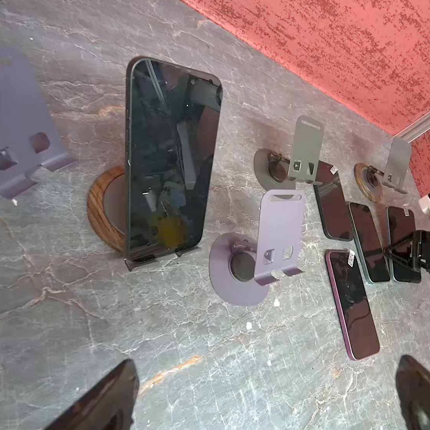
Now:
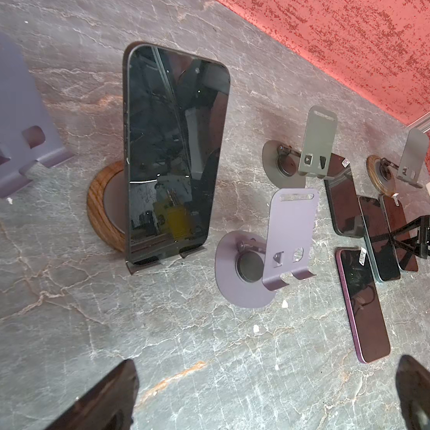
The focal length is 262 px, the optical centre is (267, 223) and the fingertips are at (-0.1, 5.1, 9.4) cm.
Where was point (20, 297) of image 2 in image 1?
[24, 292]
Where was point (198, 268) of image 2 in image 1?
[193, 267]
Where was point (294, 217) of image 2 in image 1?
[283, 216]
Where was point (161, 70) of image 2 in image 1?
[155, 84]
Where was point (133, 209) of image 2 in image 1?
[133, 210]
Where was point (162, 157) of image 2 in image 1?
[154, 170]
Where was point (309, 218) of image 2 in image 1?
[298, 218]
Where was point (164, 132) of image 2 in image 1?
[159, 143]
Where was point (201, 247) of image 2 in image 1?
[195, 247]
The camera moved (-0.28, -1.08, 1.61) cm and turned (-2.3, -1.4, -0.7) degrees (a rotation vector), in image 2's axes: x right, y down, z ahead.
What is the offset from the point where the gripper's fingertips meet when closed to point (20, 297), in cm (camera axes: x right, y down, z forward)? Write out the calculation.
Match in image 1: (24, 292)
Lens distortion: small
Corrected for the turn = (24, 292) rotated by (2.3, 1.4, 0.7) degrees = (37, 277)
Disparity in y = 277 - 297 = -20 px
Pixels from centre = 277 - 223 = 54 px
Depth = (focal length · move down - pixels from centre · move ahead) / disparity = (262 · (-1.08) - 54 · 1.61) / (-20) = (-282.96 - 86.94) / (-20) = -369.9 / (-20) = 18.5 cm
Right of the camera ≈ -17.5 cm
Down from the camera ≈ 4.9 cm
From the fingertips = (right, down, depth) - fingertips = (-17.5, 4.9, 18.5) - (-0.1, 5.1, 9.4) = (-17.4, -0.2, 9.1) cm
Would the fingertips close on that exact spot? no
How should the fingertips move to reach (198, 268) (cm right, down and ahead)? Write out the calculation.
Match in image 1: (193, 267)
Lens distortion: small
Corrected for the turn = (193, 267) rotated by (2.3, 1.4, 0.7) degrees = (200, 255)
Disparity in y = 255 - 268 = -13 px
Pixels from centre = 255 - 223 = 32 px
Depth = (focal length · move down - pixels from centre · move ahead) / disparity = (262 · (-1.08) - 32 · 1.61) / (-13) = (-282.96 - 51.52) / (-13) = -334.48 / (-13) = 25.7 cm
Right of the camera ≈ -6.7 cm
Down from the camera ≈ 4.1 cm
From the fingertips = (right, down, depth) - fingertips = (-6.7, 4.1, 25.7) - (-0.1, 5.1, 9.4) = (-6.6, -1.0, 16.3) cm
Would the fingertips close on that exact spot? no
